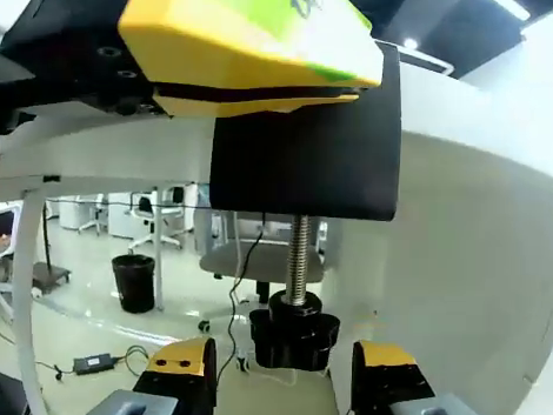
<question>Now determine: the spot at pixel (367, 182) or the spot at pixel (294, 307), which is farther from the camera? Answer in JSON.</question>
<answer>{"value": "spot at pixel (294, 307)"}</answer>
<question>Do you think the spot at pixel (146, 296) or the spot at pixel (115, 352) is closer to the camera? Answer in JSON.</question>
<answer>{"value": "spot at pixel (115, 352)"}</answer>
<question>What's the distance from my viewpoint to the spot at pixel (311, 335), in mm? Answer in JSON.</question>
<answer>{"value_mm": 83}</answer>
<question>camera to the spot at pixel (174, 201) distance pls
I need it in mm. Answer in JSON.</question>
<answer>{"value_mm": 2348}</answer>
<question>Could you estimate how far the spot at pixel (293, 373) is from the camera, in mm? Answer in JSON.</question>
<answer>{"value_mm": 828}</answer>
